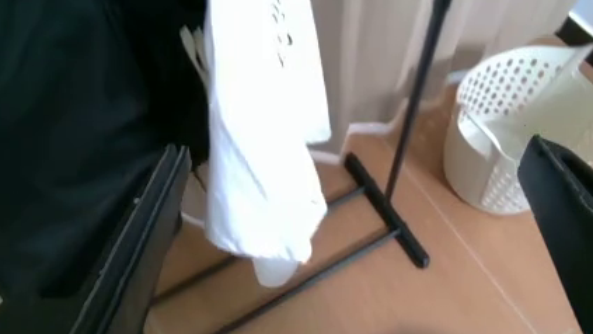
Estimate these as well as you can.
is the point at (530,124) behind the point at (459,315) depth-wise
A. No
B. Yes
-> B
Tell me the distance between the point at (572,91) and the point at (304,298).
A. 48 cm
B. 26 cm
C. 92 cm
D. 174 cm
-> C
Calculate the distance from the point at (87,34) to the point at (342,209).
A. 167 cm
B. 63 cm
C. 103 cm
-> C
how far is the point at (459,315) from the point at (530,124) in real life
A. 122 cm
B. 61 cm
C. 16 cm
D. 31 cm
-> B
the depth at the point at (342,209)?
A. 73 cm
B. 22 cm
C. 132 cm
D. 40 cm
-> C
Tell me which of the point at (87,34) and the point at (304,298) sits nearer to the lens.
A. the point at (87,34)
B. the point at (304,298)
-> A
